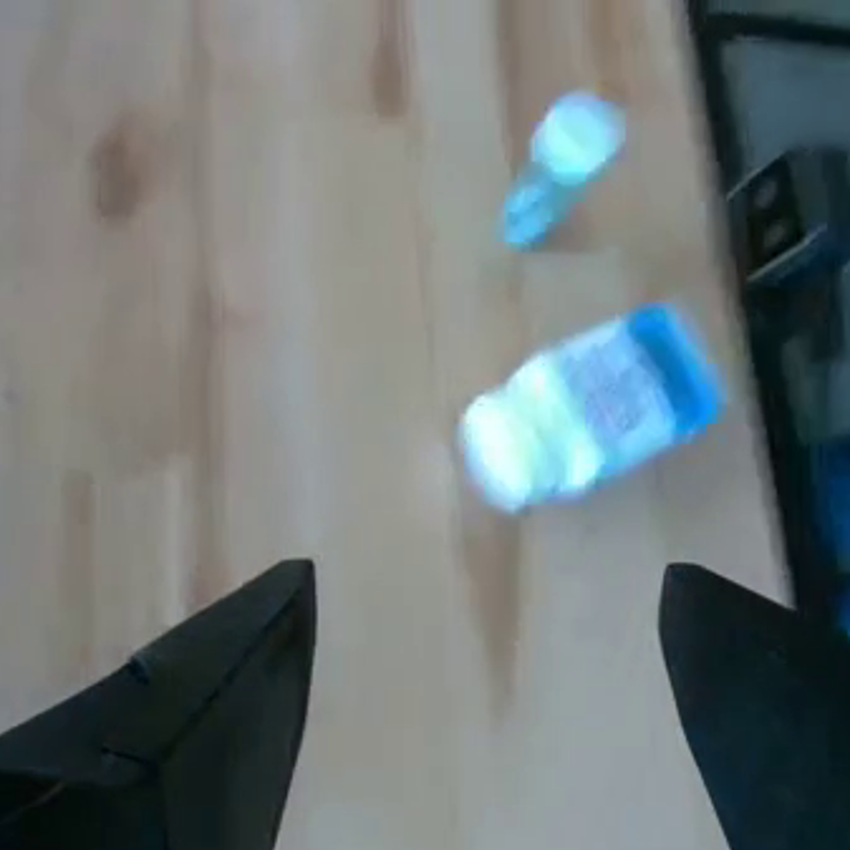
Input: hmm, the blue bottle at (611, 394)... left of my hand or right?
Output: Right
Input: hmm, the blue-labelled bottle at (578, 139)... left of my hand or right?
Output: Right
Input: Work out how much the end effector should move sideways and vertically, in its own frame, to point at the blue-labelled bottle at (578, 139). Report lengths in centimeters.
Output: Right: 4.0 cm, up: 6.3 cm
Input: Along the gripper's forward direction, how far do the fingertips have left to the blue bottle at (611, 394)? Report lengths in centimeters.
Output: 17.6 cm
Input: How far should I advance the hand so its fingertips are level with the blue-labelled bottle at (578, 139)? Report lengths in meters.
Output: 0.203 m
